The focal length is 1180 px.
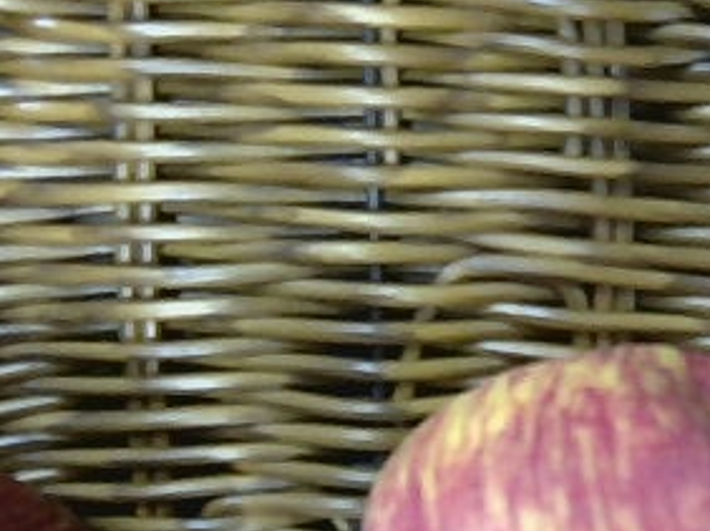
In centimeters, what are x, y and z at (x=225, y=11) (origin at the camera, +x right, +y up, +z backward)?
(-1.8, 3.6, -17.0)

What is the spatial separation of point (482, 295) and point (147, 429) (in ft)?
0.183

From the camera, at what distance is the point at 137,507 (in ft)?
0.621

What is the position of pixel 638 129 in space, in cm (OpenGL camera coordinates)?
(4.0, 1.9, -16.2)

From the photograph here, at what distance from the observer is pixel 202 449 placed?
18.4 centimetres

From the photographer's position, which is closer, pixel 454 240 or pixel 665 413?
pixel 665 413

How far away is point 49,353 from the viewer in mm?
188

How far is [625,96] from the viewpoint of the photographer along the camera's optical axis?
16.1 cm

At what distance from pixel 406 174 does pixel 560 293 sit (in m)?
0.028

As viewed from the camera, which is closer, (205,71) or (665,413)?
(665,413)

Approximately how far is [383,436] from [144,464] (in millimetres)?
37

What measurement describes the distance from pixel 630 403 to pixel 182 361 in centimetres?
8.4

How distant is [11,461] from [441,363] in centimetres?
6.8

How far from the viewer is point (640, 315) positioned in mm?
168

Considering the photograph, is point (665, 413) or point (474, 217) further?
point (474, 217)

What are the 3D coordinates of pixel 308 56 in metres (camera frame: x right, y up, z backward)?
(-0.006, 0.029, -0.167)

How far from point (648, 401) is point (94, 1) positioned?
0.101 metres

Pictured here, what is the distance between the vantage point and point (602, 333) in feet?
0.557

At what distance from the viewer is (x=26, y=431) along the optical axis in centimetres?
19.2

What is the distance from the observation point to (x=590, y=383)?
4.87 inches

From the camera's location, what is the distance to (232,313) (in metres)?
0.179
